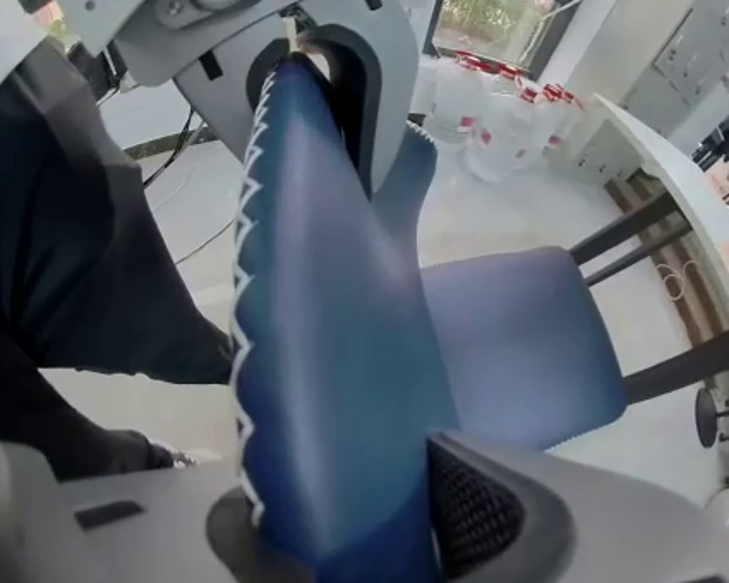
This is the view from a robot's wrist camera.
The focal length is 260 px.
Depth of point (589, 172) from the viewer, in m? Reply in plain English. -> The camera sees point (589, 172) at a depth of 1.34m.
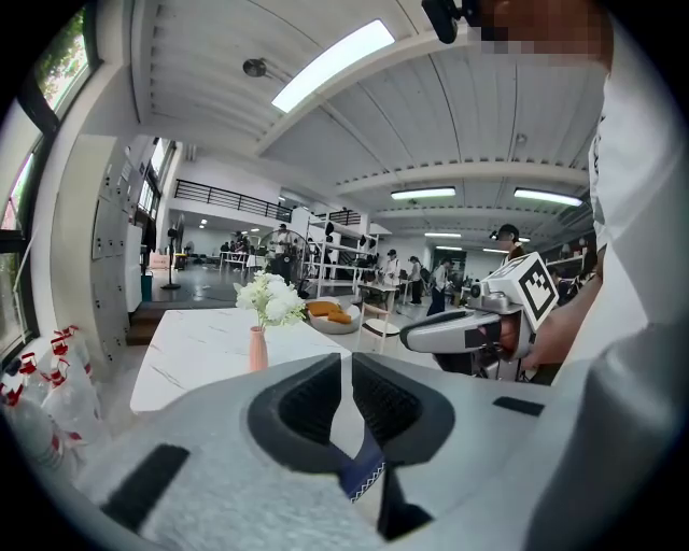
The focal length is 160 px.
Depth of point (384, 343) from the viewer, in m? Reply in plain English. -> The camera sees point (384, 343) at a depth of 2.20m.
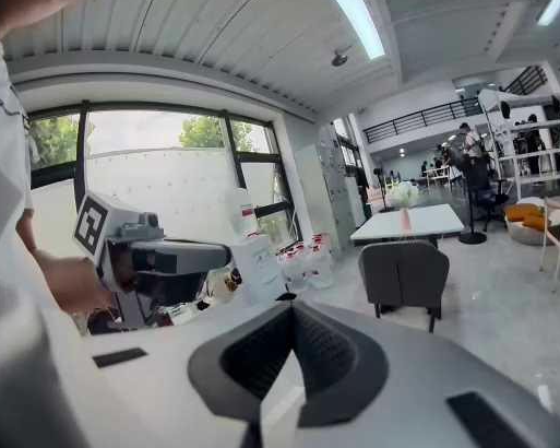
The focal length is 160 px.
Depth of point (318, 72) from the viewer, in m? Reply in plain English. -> The camera sees point (318, 72) at a depth of 1.88m.
